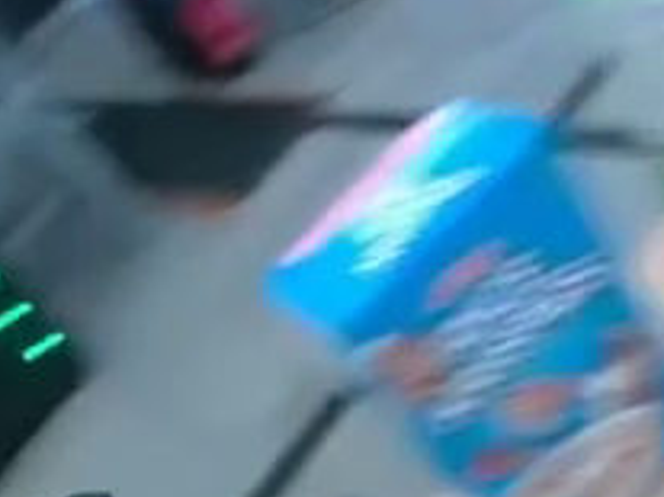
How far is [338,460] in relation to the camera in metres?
2.01

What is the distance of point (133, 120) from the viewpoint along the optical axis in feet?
13.75

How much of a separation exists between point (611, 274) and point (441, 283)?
2.08 inches

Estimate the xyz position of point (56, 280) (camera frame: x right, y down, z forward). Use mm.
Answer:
(-937, 114, 3538)

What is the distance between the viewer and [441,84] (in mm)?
2886

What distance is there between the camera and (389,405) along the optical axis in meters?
0.26

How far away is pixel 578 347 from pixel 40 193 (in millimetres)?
3416

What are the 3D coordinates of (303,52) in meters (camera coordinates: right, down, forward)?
(-0.100, -0.663, 3.661)

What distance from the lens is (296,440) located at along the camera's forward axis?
2.15 metres

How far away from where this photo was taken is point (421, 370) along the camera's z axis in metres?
0.26

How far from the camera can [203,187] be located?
337.7 centimetres

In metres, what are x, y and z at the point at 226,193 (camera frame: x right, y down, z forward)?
(-0.326, -0.161, 3.238)

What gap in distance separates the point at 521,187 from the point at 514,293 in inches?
1.06

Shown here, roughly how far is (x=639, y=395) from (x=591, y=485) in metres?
0.03

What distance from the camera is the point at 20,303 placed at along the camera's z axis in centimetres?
285.2

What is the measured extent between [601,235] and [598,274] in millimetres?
10

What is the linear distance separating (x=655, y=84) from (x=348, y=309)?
0.404 feet

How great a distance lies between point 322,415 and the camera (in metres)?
2.17
